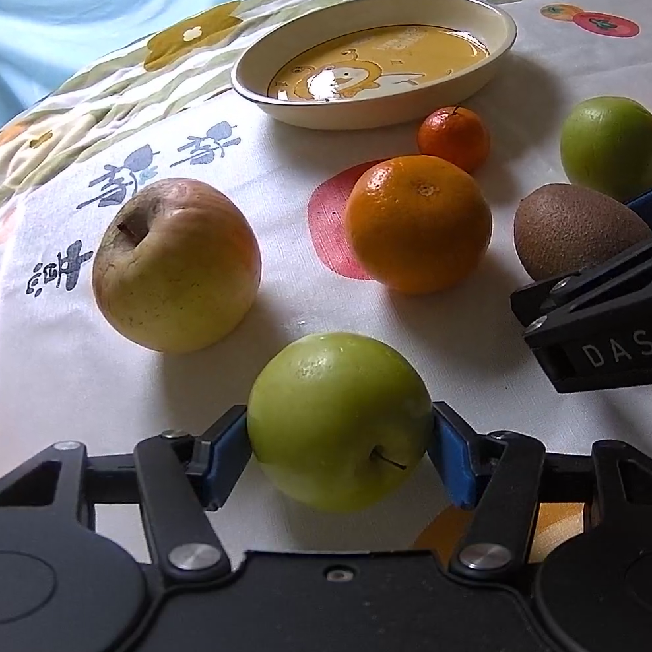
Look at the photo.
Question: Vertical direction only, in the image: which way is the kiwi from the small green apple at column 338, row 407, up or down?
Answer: up

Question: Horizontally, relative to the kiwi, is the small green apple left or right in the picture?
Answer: left

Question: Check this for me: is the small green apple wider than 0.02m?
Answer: Yes.

